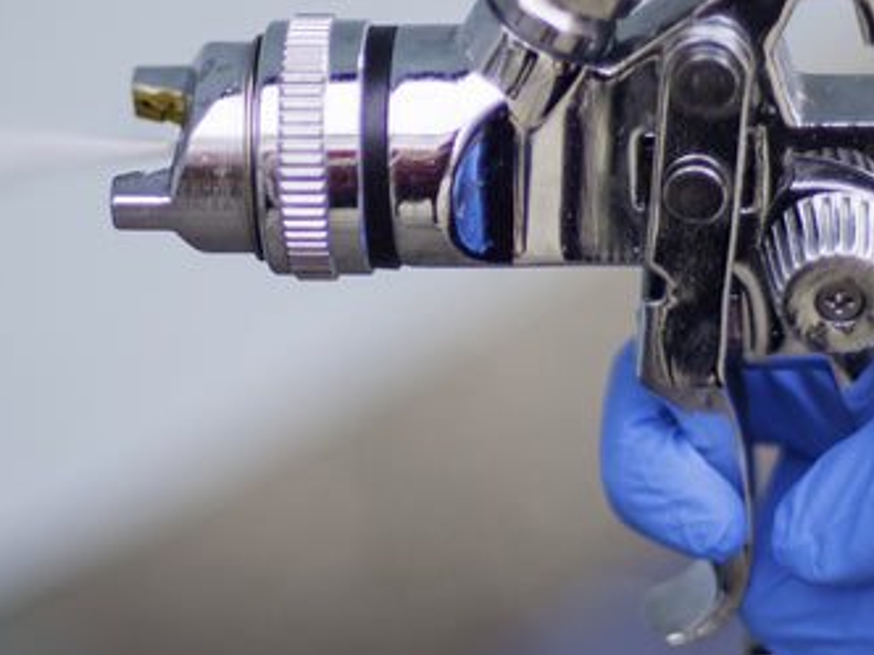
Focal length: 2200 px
How far is the knurled adjustment screw located at (841, 266) from me, looking through this camera?
A) 55.8 cm B) 16.7 cm C) 30.5 cm
=> C)
